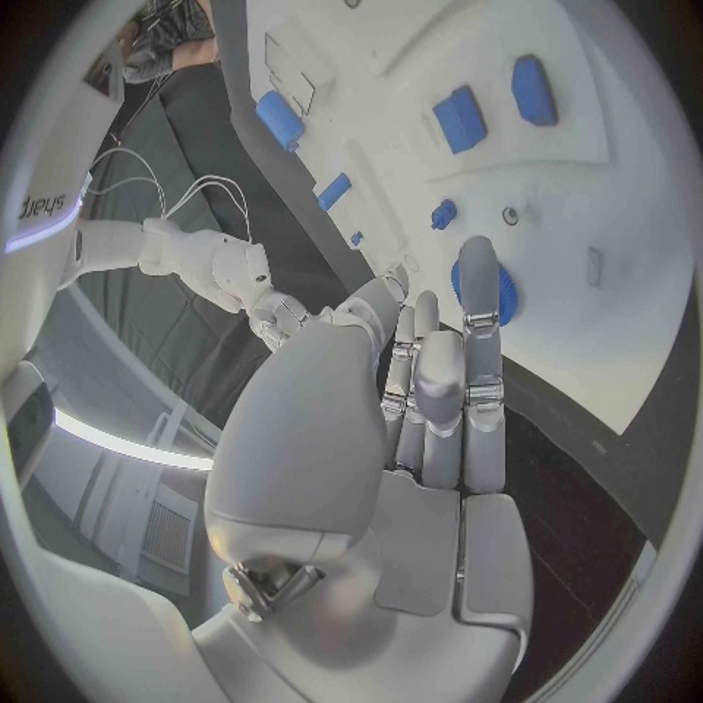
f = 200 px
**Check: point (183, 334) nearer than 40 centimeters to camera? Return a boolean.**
False

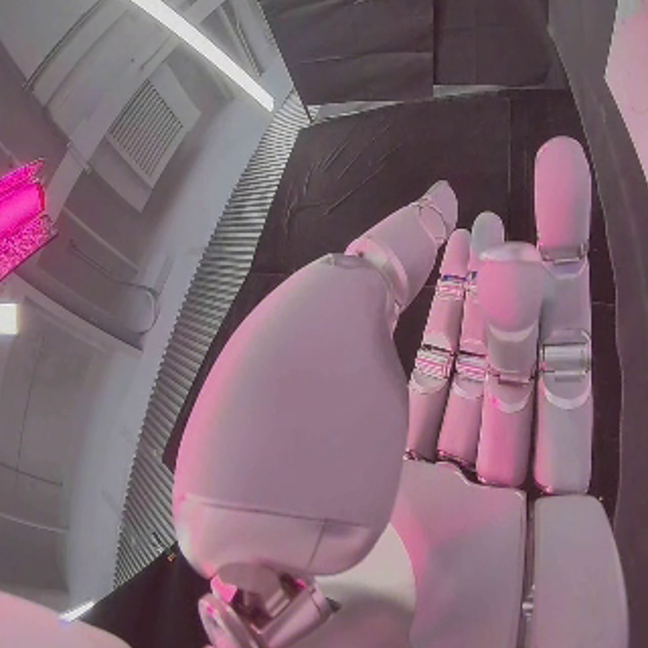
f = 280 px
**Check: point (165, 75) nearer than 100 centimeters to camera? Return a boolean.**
False

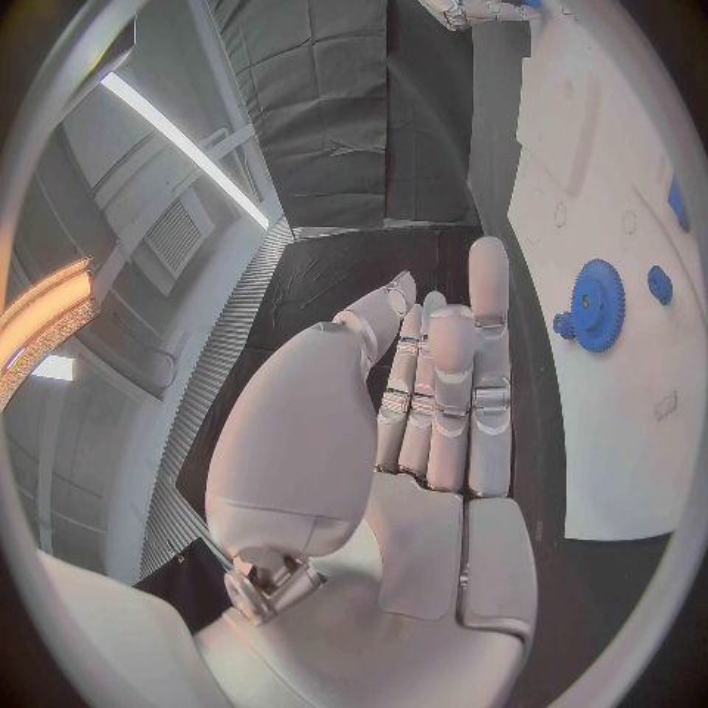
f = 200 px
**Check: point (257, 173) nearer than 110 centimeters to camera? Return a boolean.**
False

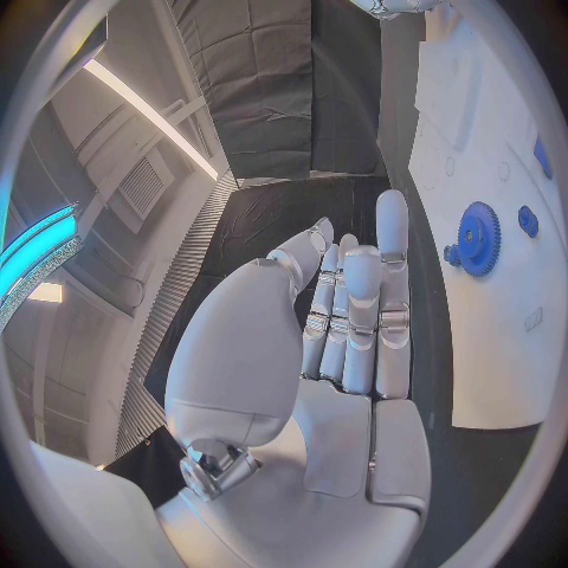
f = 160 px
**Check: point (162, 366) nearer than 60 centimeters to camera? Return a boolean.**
False

